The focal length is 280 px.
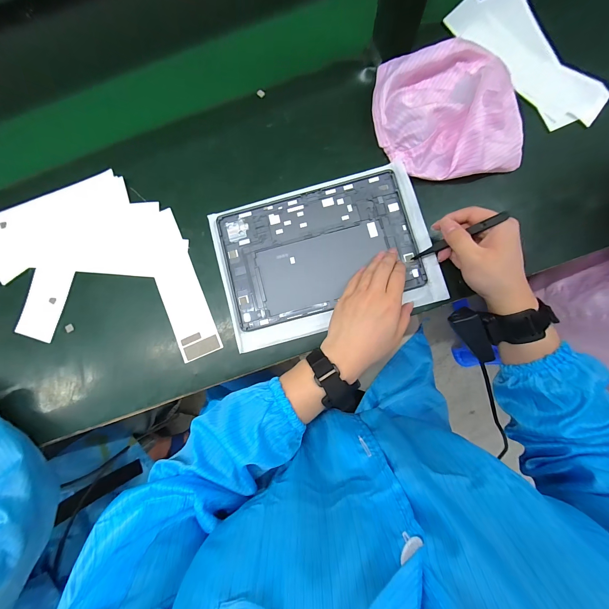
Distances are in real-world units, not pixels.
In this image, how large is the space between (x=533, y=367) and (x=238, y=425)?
1.097 ft

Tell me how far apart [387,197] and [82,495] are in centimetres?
72.8

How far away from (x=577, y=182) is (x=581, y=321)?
239mm

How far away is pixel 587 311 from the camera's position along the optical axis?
47.2cm

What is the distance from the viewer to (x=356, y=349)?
1.015ft

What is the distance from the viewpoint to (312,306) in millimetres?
377

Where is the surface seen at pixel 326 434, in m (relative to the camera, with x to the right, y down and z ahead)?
(0.025, 0.153, 0.328)

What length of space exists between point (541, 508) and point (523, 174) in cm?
40.8

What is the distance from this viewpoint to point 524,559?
17.4 centimetres

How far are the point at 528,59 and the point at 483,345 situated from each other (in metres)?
0.415

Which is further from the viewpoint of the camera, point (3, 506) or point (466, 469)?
point (3, 506)

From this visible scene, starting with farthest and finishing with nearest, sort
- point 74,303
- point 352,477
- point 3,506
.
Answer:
point 74,303 → point 3,506 → point 352,477

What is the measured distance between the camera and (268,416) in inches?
11.45

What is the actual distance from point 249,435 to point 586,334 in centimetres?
59.1

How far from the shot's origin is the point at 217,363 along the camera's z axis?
0.378 metres

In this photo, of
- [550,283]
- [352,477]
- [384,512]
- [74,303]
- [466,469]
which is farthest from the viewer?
[550,283]

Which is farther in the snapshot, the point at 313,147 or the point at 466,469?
the point at 313,147

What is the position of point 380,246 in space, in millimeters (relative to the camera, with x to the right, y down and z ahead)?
(104, -79, 381)

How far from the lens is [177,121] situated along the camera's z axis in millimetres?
437

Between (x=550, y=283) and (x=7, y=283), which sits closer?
(x=7, y=283)

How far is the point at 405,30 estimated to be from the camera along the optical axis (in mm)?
372

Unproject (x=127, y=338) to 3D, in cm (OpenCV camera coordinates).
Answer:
(-25.2, 4.9, 39.7)

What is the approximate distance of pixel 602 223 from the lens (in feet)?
1.269
